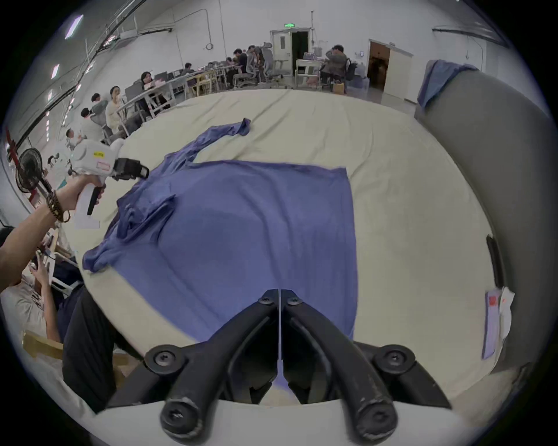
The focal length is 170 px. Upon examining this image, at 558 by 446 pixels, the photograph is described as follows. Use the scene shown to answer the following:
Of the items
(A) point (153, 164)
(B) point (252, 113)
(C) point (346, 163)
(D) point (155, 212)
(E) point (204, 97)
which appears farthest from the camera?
(E) point (204, 97)

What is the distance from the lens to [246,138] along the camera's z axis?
0.454 metres

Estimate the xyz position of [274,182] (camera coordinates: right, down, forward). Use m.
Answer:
(-0.008, -0.083, 0.330)

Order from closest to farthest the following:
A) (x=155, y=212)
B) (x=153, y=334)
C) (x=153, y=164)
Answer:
(x=153, y=334)
(x=155, y=212)
(x=153, y=164)

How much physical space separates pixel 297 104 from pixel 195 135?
1.601 ft

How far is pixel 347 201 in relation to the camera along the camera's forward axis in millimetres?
296

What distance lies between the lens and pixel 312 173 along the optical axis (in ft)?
1.133

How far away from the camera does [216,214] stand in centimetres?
28.7

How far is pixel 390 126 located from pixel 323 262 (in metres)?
0.737

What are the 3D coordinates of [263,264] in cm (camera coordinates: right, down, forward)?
(-2.2, 5.9, 23.3)

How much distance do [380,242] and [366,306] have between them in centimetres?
11.3

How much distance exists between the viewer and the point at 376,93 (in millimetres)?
3675

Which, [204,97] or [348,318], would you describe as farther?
[204,97]

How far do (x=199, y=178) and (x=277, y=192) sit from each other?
195 millimetres

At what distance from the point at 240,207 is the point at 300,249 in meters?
0.132

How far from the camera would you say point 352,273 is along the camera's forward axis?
0.218 meters

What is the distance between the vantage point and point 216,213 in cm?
28.8

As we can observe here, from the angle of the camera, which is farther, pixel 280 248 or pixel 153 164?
pixel 153 164

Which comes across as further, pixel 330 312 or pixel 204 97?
pixel 204 97

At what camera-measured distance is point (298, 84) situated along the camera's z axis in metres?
3.031

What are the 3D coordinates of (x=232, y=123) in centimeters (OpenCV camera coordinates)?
(-17.3, -37.3, 53.1)

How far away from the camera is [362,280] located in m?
0.212

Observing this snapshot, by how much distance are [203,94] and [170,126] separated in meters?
4.965
